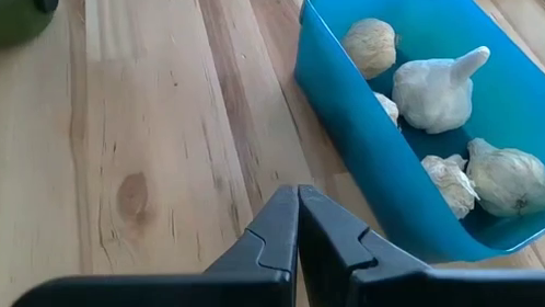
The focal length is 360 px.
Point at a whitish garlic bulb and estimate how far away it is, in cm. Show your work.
Position in the image: (508, 172)
Edge pixels: (509, 149), (509, 216)
Size in pixels = 216 - 149 = 67 px
True size ≈ 4.0 cm
Distance from the camera = focal length · true size / size in pixels = 360 · 4.0 / 67 = 21.5 cm
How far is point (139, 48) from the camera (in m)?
0.26
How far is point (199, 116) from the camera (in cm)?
23.8
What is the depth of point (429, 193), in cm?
16.4
